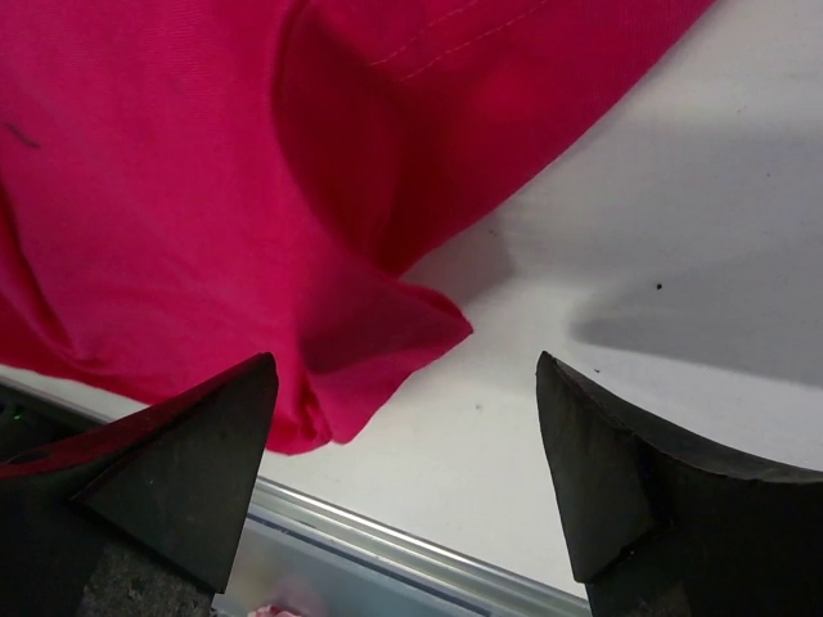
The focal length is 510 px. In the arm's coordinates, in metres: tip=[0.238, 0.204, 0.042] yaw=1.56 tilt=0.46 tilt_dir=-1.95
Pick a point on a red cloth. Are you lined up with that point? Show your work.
Red cloth: at (386, 334)
Going straight down, the gripper lands at: (407, 363)
Offset right in the picture ≈ -0.003 m
Offset up in the picture ≈ 0.014 m
Picture right, in the arm's axes = (cos(yaw), sin(yaw)) = (cos(1.56), sin(1.56)) = (0.011, 1.000)
Picture up, in the arm's axes = (-sin(yaw), cos(yaw)) = (-1.000, 0.011)
Move = offset right · picture right + offset up · picture up = -0.003 · (0.011, 1.000) + 0.014 · (-1.000, 0.011) = (-0.014, -0.003) m
Target = tip + move = (0.238, 0.204) + (-0.014, -0.003) = (0.224, 0.201) m
Distance to move = √((-0.014)² + (-0.003)²) = 0.014 m
Lined up (within 0.02 m)? 0.014 < 0.02, so yes
